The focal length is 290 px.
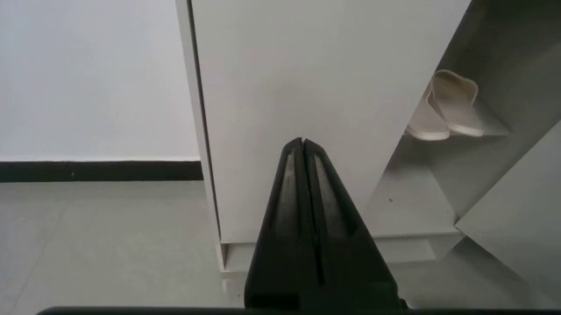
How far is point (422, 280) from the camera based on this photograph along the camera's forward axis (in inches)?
28.07

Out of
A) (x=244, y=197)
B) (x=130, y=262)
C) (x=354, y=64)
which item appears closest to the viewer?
(x=354, y=64)

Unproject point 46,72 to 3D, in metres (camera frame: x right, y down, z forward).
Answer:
(-0.482, -0.185, 0.592)

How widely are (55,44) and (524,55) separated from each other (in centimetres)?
86.6

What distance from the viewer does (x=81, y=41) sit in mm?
554

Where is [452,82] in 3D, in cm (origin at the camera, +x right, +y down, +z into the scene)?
(34.2, -15.3, 55.7)

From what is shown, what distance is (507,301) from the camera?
68.9 cm

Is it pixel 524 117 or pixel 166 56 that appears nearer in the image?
pixel 524 117

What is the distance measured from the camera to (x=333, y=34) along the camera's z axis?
27.6 centimetres

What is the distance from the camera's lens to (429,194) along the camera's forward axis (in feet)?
2.299

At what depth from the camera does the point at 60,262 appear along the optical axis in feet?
2.177

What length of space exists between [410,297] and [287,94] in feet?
2.038

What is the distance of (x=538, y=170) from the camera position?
1.517 ft

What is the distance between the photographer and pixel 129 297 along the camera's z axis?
624 mm

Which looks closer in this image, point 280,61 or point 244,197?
point 280,61

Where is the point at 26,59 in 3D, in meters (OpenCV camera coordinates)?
(-0.502, -0.204, 0.570)

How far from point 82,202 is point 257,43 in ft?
2.459

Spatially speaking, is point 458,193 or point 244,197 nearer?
point 244,197

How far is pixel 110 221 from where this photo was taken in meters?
0.743

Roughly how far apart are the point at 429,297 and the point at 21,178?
1120 mm

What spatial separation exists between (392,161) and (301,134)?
48.0 cm

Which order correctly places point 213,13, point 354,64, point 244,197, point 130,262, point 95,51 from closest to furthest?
point 213,13 < point 354,64 < point 244,197 < point 95,51 < point 130,262

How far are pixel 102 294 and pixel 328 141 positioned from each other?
0.604m
